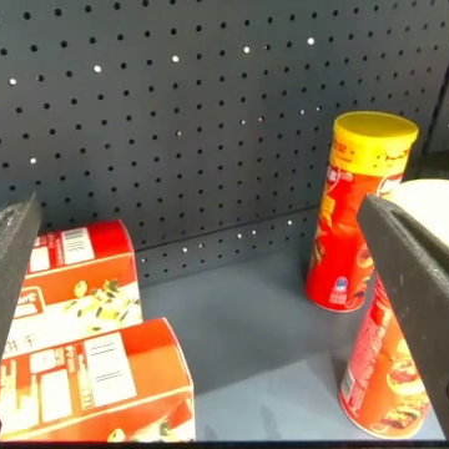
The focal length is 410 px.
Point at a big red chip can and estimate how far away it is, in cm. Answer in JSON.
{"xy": [373, 135], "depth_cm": 36.1}
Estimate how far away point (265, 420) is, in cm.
35.6
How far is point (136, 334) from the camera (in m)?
0.260
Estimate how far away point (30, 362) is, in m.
0.250
